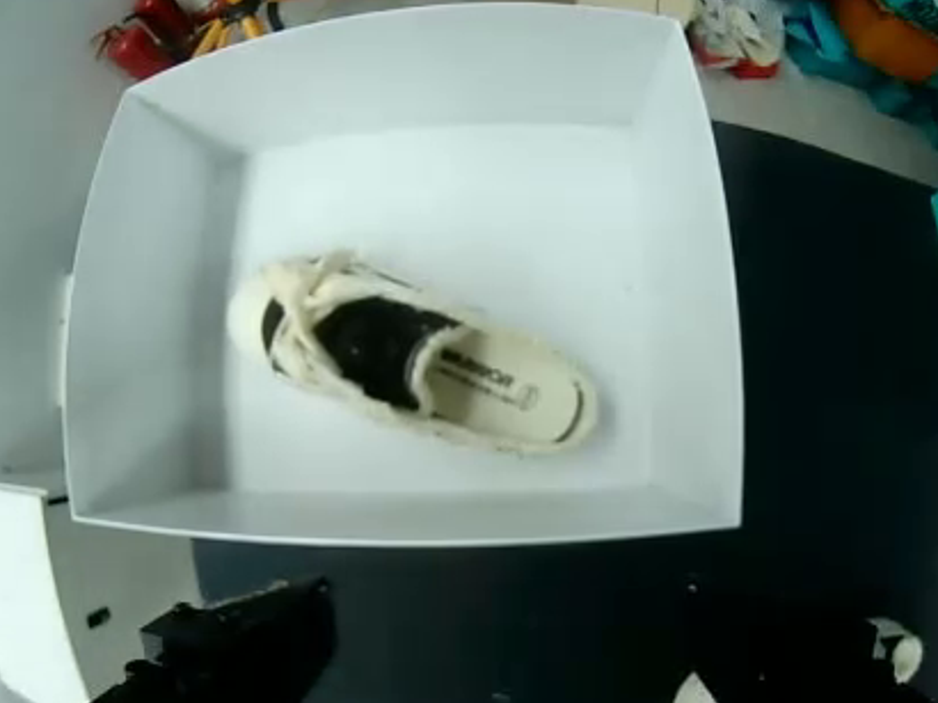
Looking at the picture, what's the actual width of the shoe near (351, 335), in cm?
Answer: 7.6 centimetres
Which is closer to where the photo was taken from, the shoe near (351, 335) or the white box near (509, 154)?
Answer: The shoe
